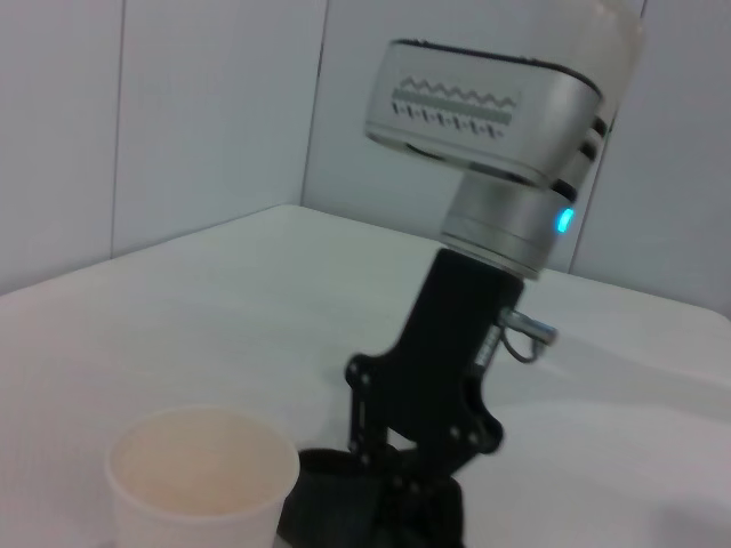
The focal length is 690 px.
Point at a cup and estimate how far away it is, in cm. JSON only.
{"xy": [200, 480], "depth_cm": 29.3}
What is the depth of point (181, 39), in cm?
68.8
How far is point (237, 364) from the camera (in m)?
0.512
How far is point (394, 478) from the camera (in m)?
0.318
